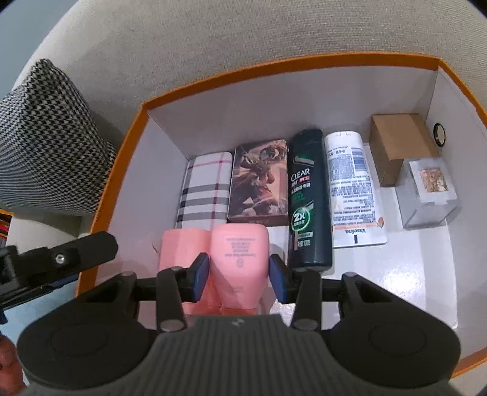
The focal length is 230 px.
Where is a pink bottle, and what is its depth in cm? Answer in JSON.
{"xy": [240, 252], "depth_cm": 12.1}
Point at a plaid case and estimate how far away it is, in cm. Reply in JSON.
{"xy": [205, 189], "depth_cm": 22.7}
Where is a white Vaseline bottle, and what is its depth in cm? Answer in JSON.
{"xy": [353, 189], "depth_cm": 18.5}
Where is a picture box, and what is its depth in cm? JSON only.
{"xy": [259, 180], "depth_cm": 20.9}
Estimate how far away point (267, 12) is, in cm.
13.3
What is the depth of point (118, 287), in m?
0.070
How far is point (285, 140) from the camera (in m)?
0.221
